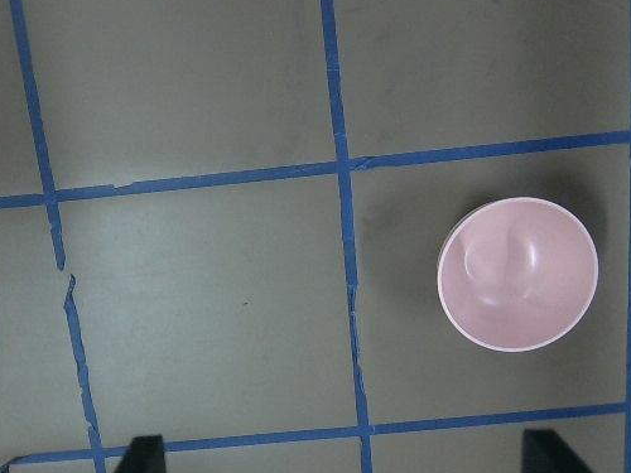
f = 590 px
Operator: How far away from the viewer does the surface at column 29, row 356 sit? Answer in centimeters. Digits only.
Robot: 50.8
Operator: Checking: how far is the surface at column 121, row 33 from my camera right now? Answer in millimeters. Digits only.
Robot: 451
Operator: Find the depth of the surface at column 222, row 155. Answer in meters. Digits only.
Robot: 0.474
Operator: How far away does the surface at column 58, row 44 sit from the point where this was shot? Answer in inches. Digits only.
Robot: 17.8
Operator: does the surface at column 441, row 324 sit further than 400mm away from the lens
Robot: yep
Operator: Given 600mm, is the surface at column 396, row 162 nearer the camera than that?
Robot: yep
